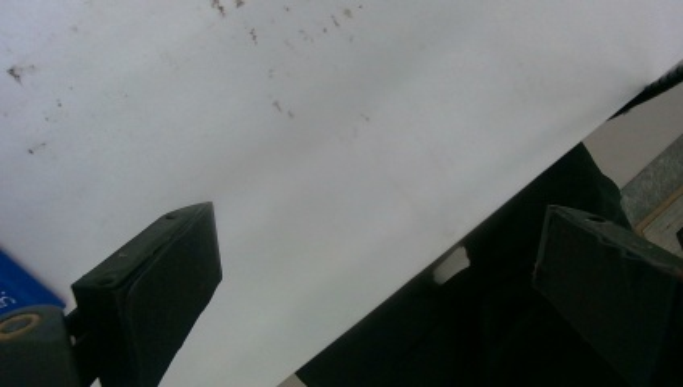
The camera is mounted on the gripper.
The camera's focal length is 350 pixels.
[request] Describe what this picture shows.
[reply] Two dark gripper fingers are over a white surface with brown specks, with part of a blue object at the left edge and dark material at the lower right.
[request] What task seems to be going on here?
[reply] Unclear; the gripper isn't holding anything
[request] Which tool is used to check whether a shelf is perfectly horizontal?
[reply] A spirit level
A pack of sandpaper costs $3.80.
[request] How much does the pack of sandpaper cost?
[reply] The pack of sandpaper costs $3.80.
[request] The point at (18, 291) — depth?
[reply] 7.9 inches
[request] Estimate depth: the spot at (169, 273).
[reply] 2.8 inches
